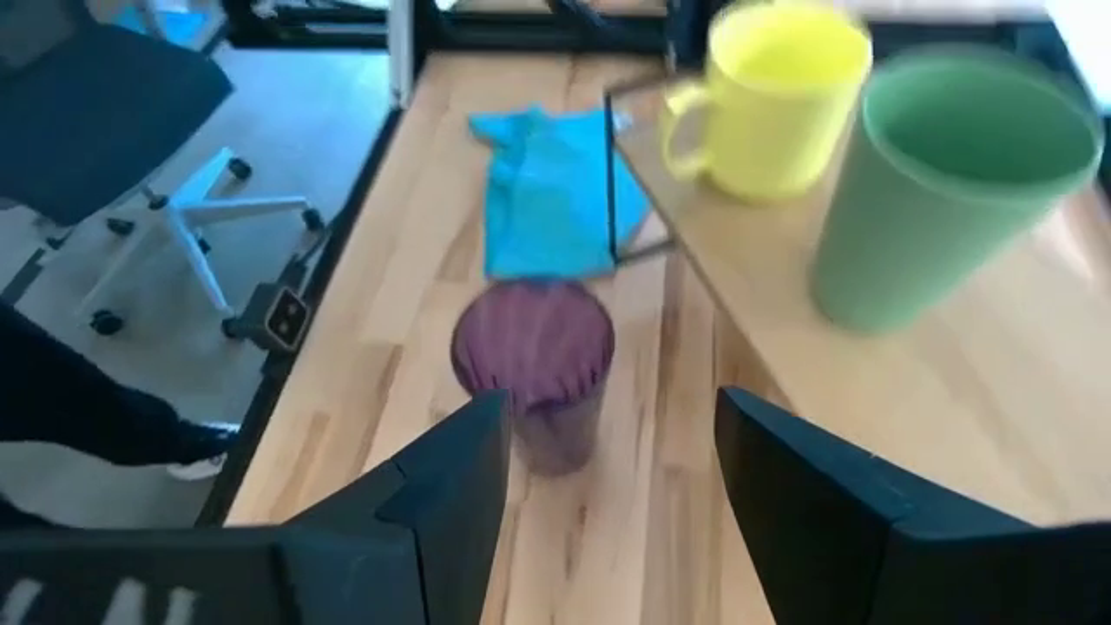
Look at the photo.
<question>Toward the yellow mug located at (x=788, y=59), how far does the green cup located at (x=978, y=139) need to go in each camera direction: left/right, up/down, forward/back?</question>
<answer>left: 0.051 meters / up: 0.078 meters / forward: 0.092 meters</answer>
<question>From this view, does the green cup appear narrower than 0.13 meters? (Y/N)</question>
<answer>Y</answer>
